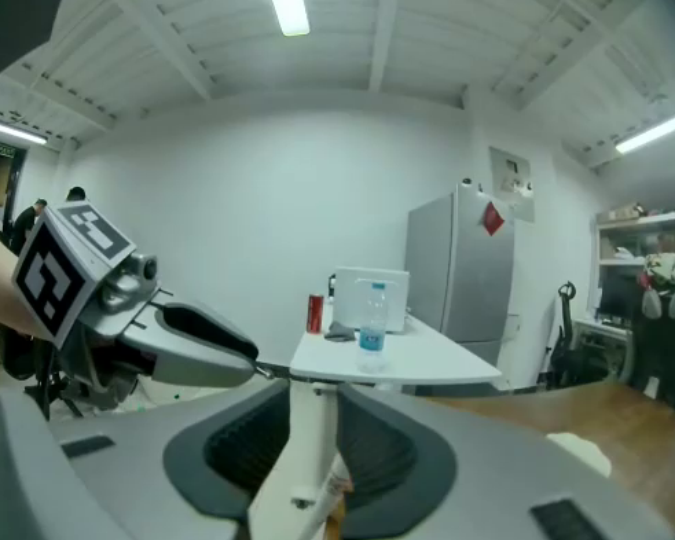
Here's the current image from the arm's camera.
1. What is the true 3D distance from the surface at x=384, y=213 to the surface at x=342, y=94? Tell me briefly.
Around 126 cm.
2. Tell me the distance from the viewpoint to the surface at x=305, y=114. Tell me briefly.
Looks like 166 cm.
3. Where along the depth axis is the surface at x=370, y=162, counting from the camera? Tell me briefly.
Around 165 cm.
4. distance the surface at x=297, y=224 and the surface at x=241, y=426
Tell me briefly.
Roughly 168 cm in a straight line.
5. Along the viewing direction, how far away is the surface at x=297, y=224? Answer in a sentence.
The camera is 166 cm from the surface at x=297, y=224.
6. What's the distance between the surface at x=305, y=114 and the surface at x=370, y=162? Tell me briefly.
Estimated: 77 cm.
